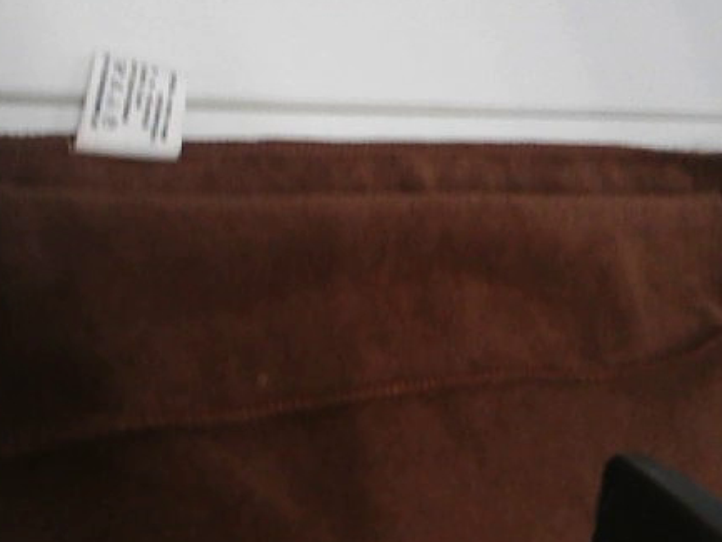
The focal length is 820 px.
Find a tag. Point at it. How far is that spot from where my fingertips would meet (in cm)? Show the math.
Where the fingertips would meet: pixel (291, 516), depth: about 12.1 cm
Tag: pixel (130, 104), depth: about 21.9 cm
Forward = object depth - fingertip depth = 21.9 - 12.1 = 9.8 cm
Right of the fingertips: about -4.3 cm
Down from the fingertips: about -8.4 cm
Straight-line distance = sqrt(forward^2 + right^2 + down^2) = sqrt(9.8^2 + (-4.3)^2 + (-8.4)^2) = 13.6 cm
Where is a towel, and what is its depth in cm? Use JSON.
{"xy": [312, 439], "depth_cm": 21.8}
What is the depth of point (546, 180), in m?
0.284
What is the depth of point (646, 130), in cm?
31.9
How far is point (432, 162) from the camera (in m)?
0.264
